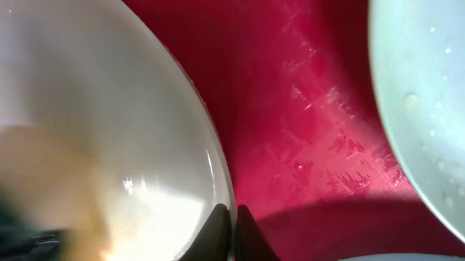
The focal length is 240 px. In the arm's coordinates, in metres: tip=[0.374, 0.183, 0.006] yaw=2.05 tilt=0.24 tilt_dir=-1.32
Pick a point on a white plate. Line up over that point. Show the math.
White plate: at (96, 86)
Spot straight below the gripper: (236, 197)
Gap right in the picture ≈ -0.061 m
Gap up in the picture ≈ 0.048 m
Picture right, in the arm's axes = (cos(yaw), sin(yaw)) = (cos(2.05), sin(2.05)) = (-0.461, 0.887)
Picture up, in the arm's axes = (-sin(yaw), cos(yaw)) = (-0.887, -0.461)
Move = gap right · picture right + gap up · picture up = -0.061 · (-0.461, 0.887) + 0.048 · (-0.887, -0.461) = (-0.014, -0.076) m
Goal = tip + move = (0.374, 0.183) + (-0.014, -0.076) = (0.360, 0.107) m
Distance to move = √((-0.014)² + (-0.076)²) = 0.077 m
Lined up before the move (within 0.02 m)? 0.077 ≥ 0.02, so no
